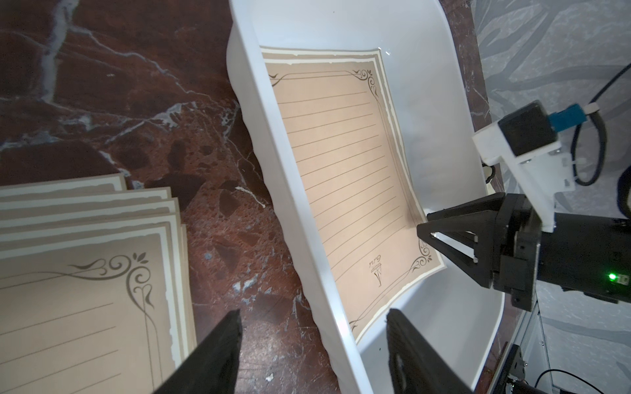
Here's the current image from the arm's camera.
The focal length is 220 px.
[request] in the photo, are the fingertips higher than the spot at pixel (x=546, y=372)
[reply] yes
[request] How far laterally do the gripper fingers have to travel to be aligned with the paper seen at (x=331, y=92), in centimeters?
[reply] right 2
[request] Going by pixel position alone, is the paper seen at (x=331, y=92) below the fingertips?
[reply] no
